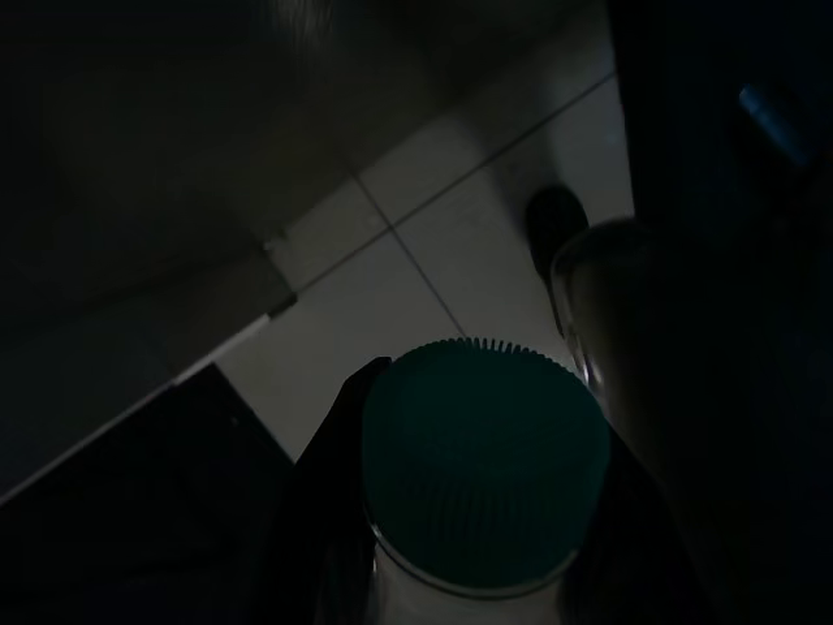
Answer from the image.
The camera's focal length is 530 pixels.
Side to side, the width of the ribbed green cap is about 31 mm.
The camera sees the ribbed green cap at a depth of 68 mm.
